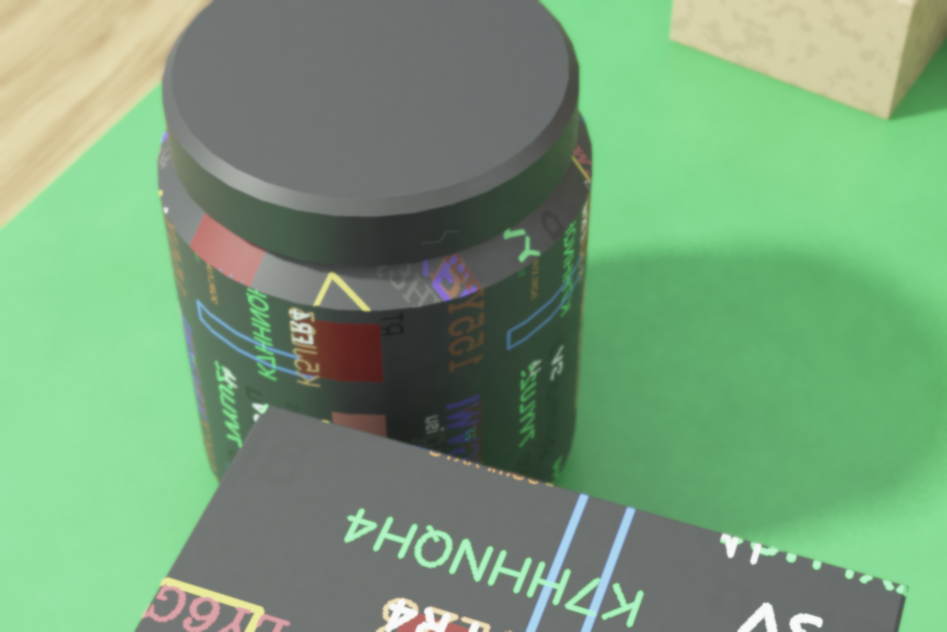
**Question:** Is the distance from the camera to the jar seen at (381, 222) smaller than the distance from the camera to the surface at (712, 200)? Yes or no?
**Answer:** Yes.

**Question:** Is the distance from the camera to the surface at (458, 559) smaller than the distance from the camera to the surface at (830, 100)? Yes or no?
**Answer:** Yes.

**Question:** Is the distance from the camera to the surface at (935, 292) smaller than the distance from the camera to the surface at (379, 69)? Yes or no?
**Answer:** No.

**Question:** If I'm looking through this camera, how far away is the surface at (413, 442) (inches)? A rough figure will do. Number only.
**Answer:** 12

**Question:** The surface at (146, 590) is how far from the camera (inches)? A rough figure will do. Number only.
**Answer:** 13

